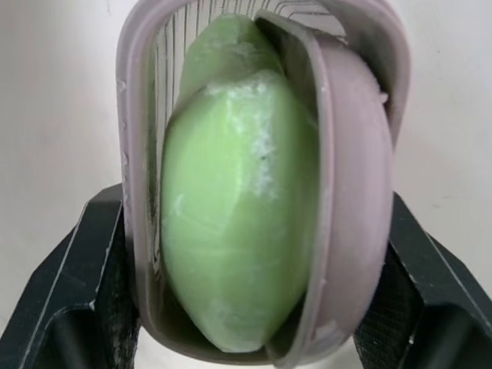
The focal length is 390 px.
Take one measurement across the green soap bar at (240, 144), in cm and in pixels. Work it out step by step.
Real span ≈ 5.9 cm
Edges: (235, 352), (244, 17)
Apparent span = √((244 - 235)² + (352 - 17)²) = 335 px
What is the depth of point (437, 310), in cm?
5.7
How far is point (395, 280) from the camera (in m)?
0.063
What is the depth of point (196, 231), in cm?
5.8
